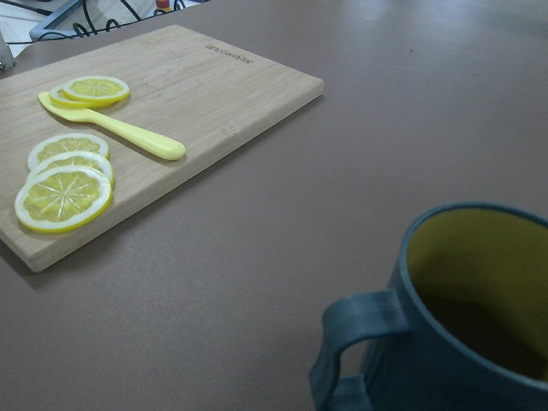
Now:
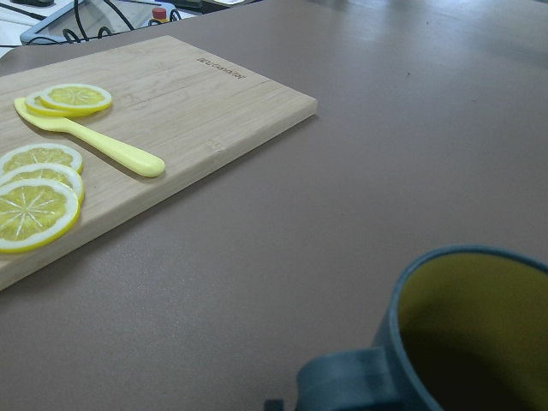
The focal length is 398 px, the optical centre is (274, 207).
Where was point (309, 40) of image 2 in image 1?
[312, 22]
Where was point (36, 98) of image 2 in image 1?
[59, 92]
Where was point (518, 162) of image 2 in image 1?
[520, 132]
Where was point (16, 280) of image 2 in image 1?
[60, 257]
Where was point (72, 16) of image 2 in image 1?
[78, 9]
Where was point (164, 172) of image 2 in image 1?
[185, 155]
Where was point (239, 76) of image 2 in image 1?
[247, 61]
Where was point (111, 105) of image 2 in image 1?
[129, 95]
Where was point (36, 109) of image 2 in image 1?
[60, 101]
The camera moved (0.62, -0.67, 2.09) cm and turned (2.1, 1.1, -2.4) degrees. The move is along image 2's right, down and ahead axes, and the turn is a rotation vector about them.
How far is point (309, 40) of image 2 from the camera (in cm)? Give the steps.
Same point in image 1: (312, 22)
Lens distortion: small
Corrected for the turn = (312, 22) rotated by (-2.1, -1.1, 2.4) degrees = (311, 41)
Disparity in x = 311 − 309 = 2 px, too small to triangulate
Depth ≈ 60.4 cm
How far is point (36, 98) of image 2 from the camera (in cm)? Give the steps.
Same point in image 1: (59, 92)
Lens distortion: small
Corrected for the turn = (59, 92) rotated by (-2.1, -1.1, 2.4) degrees = (56, 98)
Disparity in x = 56 − 36 = 20 px
Pixels from centre = 56 − 274 = -218 px
Depth = (focal length × move right − pixels from centre × move ahead) / disparity = (398 × 0.62 − (-218) × 2.09) / 20 = (246.76 − (-455.62)) / 20 = 702.38 / 20 = 35.1 cm
